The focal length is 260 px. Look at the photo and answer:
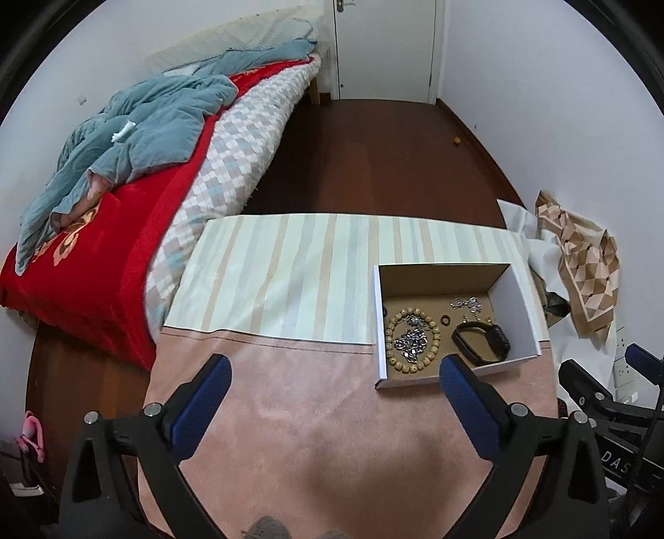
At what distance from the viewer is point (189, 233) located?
1.256ft

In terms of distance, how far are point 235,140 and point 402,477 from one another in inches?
29.22

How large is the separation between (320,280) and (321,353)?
0.331ft

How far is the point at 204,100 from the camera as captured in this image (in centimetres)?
53.9

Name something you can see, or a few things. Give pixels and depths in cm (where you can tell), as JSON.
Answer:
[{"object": "small dark ring", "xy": [445, 320]}, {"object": "beaded silver chain", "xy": [467, 305]}, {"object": "pink cloth", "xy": [324, 435], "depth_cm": 24.2}, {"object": "white cardboard box", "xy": [519, 307], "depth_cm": 24.2}, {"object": "striped cloth", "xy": [291, 265], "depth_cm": 35.4}, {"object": "wooden bead bracelet", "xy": [390, 332]}]

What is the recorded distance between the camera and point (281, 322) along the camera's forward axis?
0.314m

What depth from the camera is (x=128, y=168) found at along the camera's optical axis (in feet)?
1.513

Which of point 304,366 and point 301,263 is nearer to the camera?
point 304,366

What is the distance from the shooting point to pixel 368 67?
60.58 inches

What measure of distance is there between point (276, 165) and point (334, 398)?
1294mm

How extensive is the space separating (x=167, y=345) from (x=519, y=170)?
4.803ft

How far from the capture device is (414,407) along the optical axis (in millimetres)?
252

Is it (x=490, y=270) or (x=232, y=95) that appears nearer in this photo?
(x=490, y=270)

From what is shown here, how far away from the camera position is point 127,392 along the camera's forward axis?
650mm

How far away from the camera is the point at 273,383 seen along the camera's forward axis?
0.275 metres

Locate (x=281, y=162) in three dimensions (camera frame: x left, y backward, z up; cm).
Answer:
(28.9, -127.6, 65.6)

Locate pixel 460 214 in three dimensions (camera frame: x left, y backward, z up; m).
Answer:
(-0.576, -1.028, 0.302)

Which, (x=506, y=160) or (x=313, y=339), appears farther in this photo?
(x=506, y=160)
